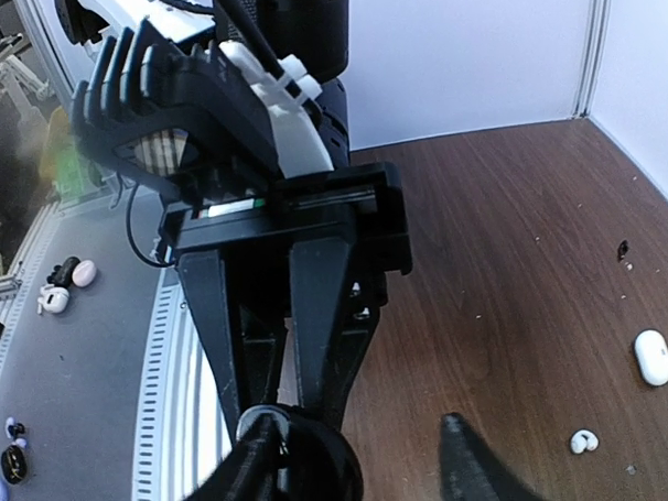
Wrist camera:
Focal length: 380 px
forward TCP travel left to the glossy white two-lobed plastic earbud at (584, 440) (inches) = 4.5
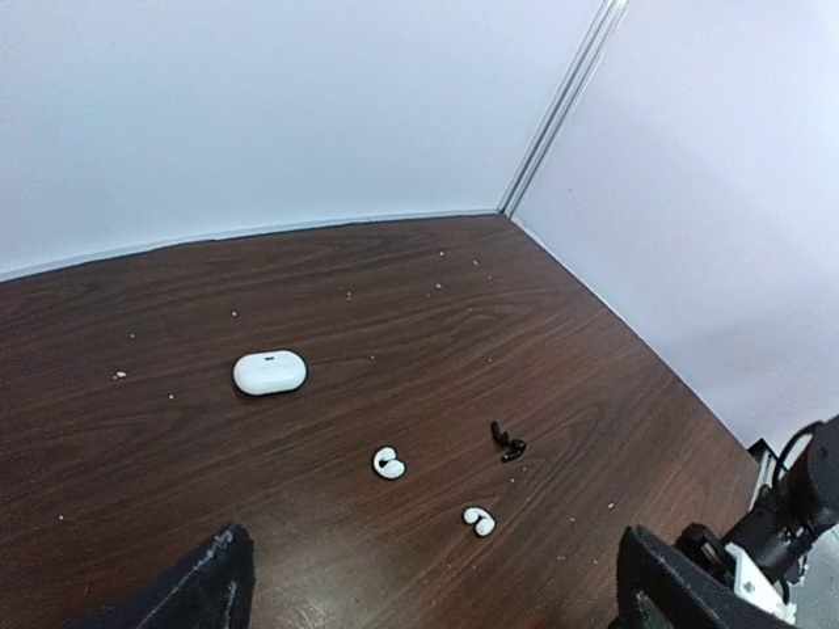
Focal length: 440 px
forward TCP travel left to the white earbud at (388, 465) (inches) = 8.6
